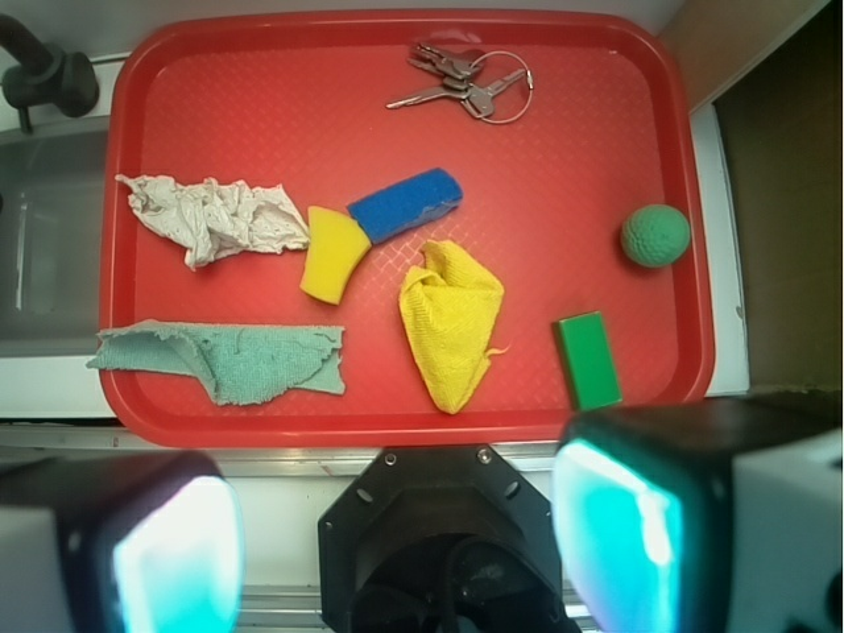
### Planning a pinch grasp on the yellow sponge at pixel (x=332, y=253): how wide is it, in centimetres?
3.5

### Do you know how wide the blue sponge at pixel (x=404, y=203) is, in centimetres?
3.0

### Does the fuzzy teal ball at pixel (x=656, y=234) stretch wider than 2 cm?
yes

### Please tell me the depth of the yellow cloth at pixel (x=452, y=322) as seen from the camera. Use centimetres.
25.6

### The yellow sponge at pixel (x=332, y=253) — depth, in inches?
10.9

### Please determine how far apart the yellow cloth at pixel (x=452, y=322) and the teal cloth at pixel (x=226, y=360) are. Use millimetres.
151

